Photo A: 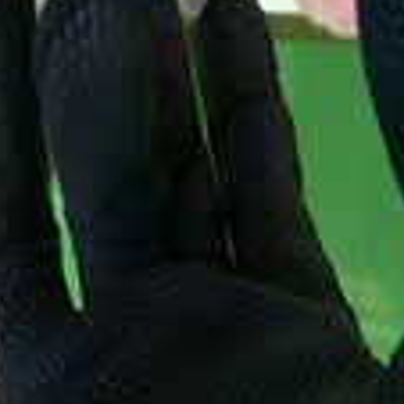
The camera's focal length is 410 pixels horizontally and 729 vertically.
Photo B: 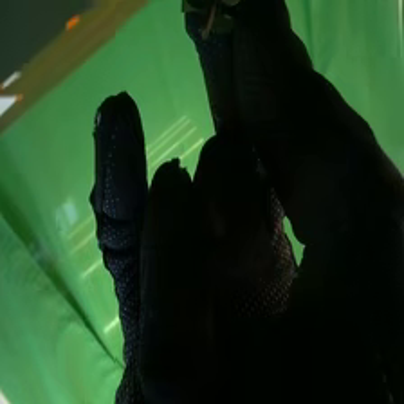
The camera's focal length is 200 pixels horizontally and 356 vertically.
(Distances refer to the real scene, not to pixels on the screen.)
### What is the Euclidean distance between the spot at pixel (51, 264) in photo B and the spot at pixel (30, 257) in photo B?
~2.9 inches.

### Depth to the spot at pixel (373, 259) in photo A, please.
~26.9 inches.

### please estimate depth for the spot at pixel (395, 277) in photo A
~26.5 inches.

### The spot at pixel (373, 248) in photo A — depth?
~26.9 inches.

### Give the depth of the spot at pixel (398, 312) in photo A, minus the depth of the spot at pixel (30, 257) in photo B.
-4.7 inches.

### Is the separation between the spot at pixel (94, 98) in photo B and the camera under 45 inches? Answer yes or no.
Yes.

